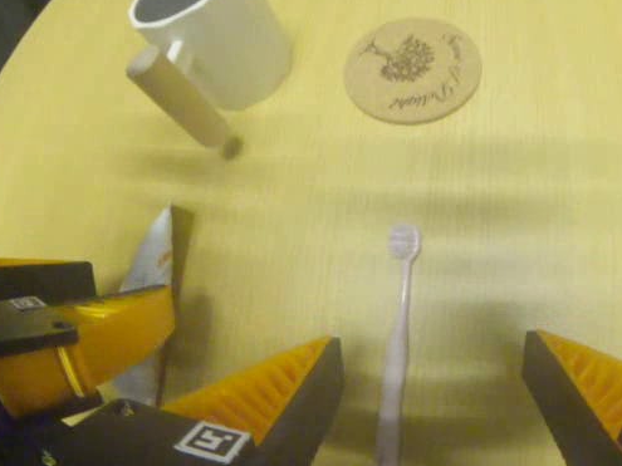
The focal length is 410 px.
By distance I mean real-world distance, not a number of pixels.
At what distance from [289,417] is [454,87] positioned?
218 mm

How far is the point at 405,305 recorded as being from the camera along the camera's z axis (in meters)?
0.20

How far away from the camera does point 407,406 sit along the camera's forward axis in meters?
0.19

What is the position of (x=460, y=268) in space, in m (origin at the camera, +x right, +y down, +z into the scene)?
(0.075, 0.022, 0.198)

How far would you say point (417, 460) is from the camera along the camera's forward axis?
0.594 ft

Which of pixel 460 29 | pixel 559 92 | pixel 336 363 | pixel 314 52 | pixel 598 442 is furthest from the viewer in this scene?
pixel 314 52

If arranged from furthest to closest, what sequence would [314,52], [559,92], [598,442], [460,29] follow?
[314,52]
[460,29]
[559,92]
[598,442]

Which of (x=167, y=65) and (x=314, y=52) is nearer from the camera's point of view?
(x=167, y=65)

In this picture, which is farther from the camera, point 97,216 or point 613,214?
point 97,216

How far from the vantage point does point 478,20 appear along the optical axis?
0.23 metres

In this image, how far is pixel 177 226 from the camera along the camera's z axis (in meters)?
0.27

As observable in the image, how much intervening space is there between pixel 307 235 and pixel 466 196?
0.09m

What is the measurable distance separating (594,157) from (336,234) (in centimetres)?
15.7

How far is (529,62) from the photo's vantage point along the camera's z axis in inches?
8.26

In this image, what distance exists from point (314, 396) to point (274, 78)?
0.22 meters

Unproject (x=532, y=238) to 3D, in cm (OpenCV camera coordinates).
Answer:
(11.3, 0.6, 18.8)

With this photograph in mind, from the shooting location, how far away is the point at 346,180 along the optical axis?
23.2 centimetres

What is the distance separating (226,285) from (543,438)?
20.0 cm

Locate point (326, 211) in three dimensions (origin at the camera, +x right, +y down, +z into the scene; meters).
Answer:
(0.009, -0.014, 0.231)

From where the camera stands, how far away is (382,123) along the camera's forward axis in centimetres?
23.4

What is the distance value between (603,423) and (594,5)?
1.025ft

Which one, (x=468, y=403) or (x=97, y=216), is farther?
(x=97, y=216)

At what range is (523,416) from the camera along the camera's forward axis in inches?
6.62
